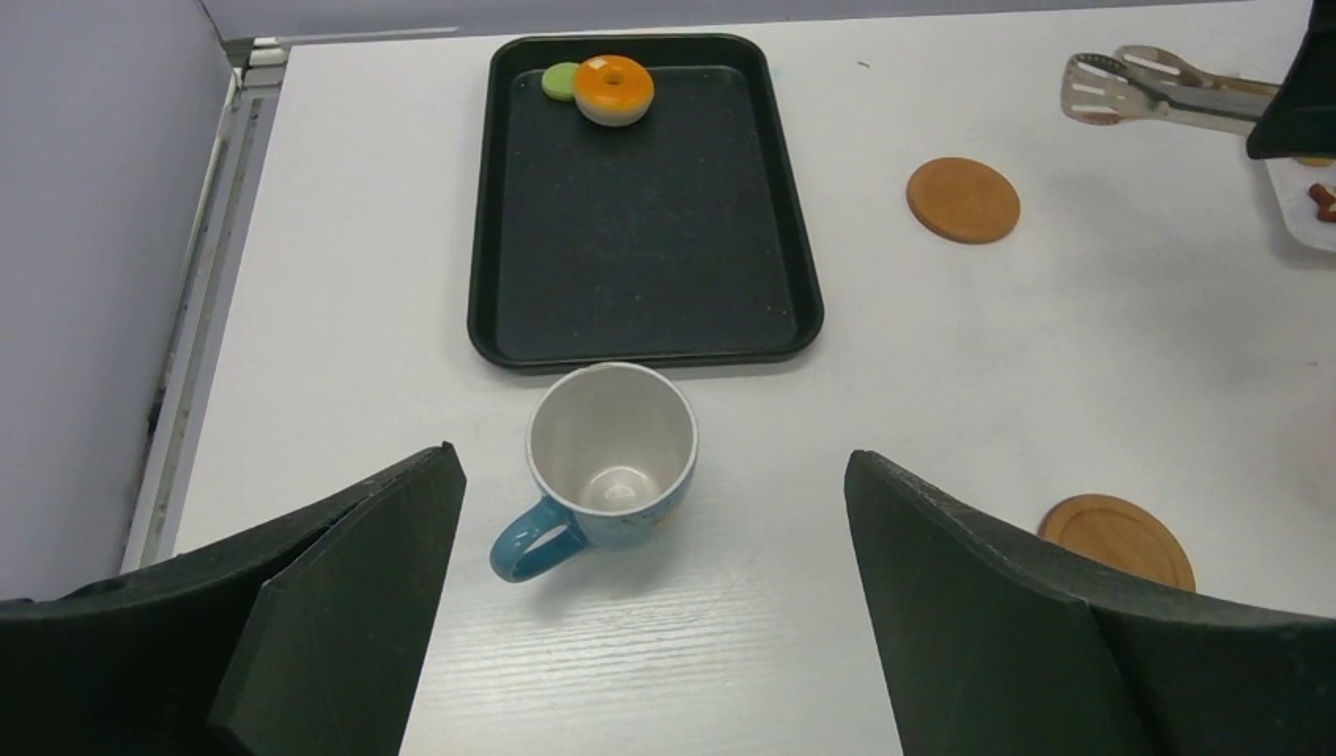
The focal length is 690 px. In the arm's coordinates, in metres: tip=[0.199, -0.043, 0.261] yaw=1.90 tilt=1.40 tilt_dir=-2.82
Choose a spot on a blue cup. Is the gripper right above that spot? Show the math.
Blue cup: pixel (615, 440)
Where the gripper would land: (658, 647)
Error right in the image ≈ -0.027 m
Error up in the image ≈ 0.107 m
Image right, in the arm's axes = (cos(yaw), sin(yaw)) = (cos(1.90), sin(1.90)) = (-0.323, 0.946)
Image up, in the arm's axes = (-sin(yaw), cos(yaw)) = (-0.946, -0.323)
Move = error right · image right + error up · image up = -0.027 · (-0.323, 0.946) + 0.107 · (-0.946, -0.323) = (-0.093, -0.060) m
Goal = tip + move = (0.199, -0.043) + (-0.093, -0.060) = (0.106, -0.103) m
Distance to move = √((-0.093)² + (-0.060)²) = 0.111 m
Lined up (within 0.02 m)? 0.111 ≥ 0.02, so no
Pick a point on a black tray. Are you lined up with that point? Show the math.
Black tray: pixel (642, 252)
Where the gripper would land: (658, 647)
Error right in the image ≈ -0.019 m
Error up in the image ≈ 0.279 m
Image right, in the arm's axes = (cos(yaw), sin(yaw)) = (cos(1.90), sin(1.90)) = (-0.323, 0.946)
Image up, in the arm's axes = (-sin(yaw), cos(yaw)) = (-0.946, -0.323)
Move = error right · image right + error up · image up = -0.019 · (-0.323, 0.946) + 0.279 · (-0.946, -0.323) = (-0.258, -0.108) m
Goal = tip + move = (0.199, -0.043) + (-0.258, -0.108) = (-0.059, -0.151) m
Distance to move = √((-0.258)² + (-0.108)²) = 0.280 m
Lined up (within 0.02 m)? 0.280 ≥ 0.02, so no
